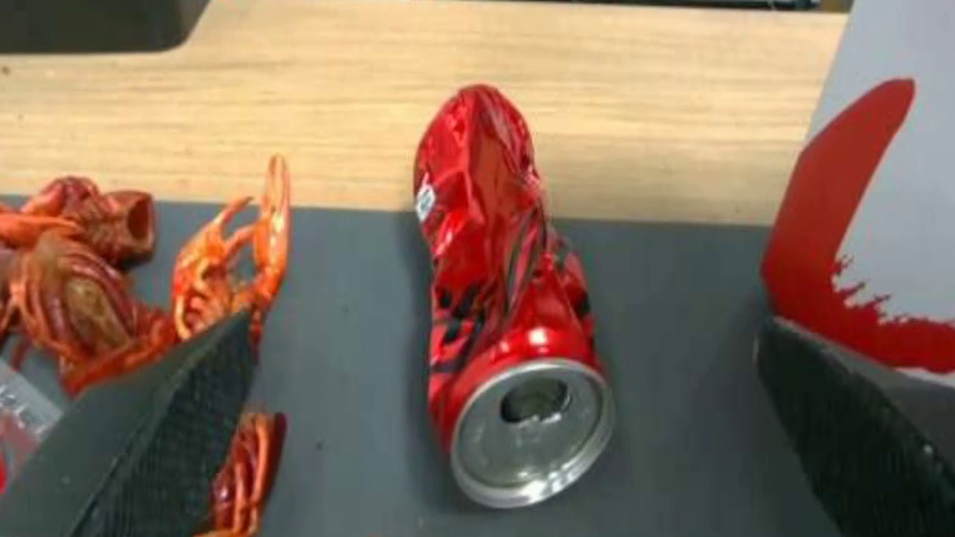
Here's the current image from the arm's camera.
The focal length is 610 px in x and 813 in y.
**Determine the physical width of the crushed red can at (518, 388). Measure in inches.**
2.2 inches

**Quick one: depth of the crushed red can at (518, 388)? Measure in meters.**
0.191 meters

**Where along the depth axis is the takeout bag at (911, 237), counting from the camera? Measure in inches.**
6.5 inches

